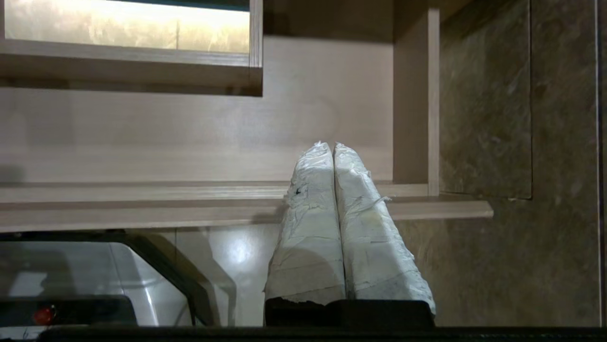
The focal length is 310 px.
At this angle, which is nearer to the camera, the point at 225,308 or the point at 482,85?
the point at 482,85

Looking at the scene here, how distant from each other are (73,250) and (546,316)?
0.722 meters

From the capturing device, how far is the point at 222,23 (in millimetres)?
568

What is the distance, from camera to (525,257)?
0.442 meters

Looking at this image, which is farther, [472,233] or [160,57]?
[472,233]

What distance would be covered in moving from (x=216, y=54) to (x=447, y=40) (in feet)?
1.506

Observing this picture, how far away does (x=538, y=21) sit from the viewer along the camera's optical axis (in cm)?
41.8

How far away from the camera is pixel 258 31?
42.8 cm

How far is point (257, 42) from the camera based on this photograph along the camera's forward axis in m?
0.428

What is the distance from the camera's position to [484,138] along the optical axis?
520mm

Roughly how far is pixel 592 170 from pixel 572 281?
0.457 feet

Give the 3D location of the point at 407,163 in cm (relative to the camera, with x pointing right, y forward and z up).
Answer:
(18.0, 54.1, 1.4)

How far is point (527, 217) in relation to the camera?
0.439m

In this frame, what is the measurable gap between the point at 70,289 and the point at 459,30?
82.5 cm

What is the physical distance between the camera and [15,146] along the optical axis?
0.485 meters

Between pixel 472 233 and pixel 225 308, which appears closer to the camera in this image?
pixel 472 233

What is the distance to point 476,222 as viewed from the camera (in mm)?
540

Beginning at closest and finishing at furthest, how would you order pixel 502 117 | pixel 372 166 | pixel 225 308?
pixel 502 117 → pixel 372 166 → pixel 225 308

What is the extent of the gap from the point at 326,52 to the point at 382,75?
0.117 meters

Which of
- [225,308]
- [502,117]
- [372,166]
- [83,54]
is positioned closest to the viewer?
[83,54]

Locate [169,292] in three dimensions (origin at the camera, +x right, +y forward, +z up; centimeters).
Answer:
(-24.0, 53.9, -21.2)

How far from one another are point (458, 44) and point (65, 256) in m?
0.791

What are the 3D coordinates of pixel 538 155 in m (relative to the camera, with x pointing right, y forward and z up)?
(0.322, 0.421, 0.022)
